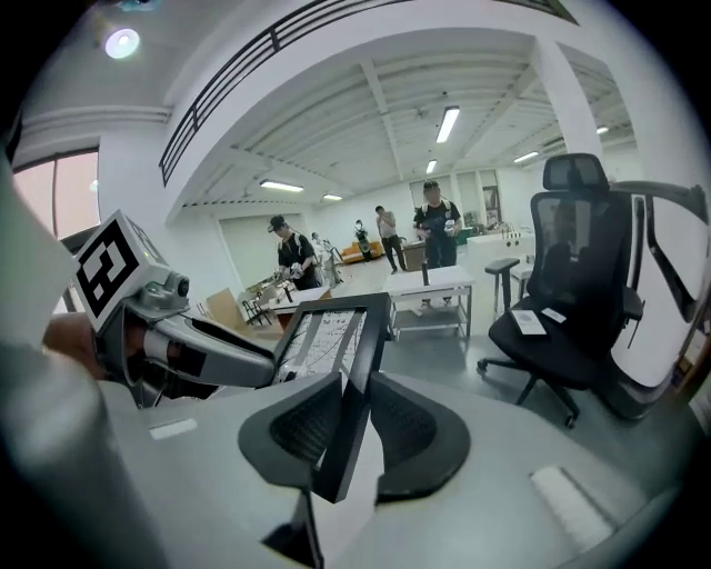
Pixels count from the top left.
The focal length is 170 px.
nearest pick (the white table seen at [428, 292], point [346, 235]): the white table seen at [428, 292]
measured distance point [217, 207] to the white table seen at [428, 292]: 4.57 metres
foreground pick, point [219, 252] vs point [439, 173]: point [219, 252]
depth of point [257, 222]: 4.12 metres
depth to point [242, 250]: 3.71 metres
range to point [217, 207]: 3.01 metres
depth reading for point [334, 137]: 2.14 metres
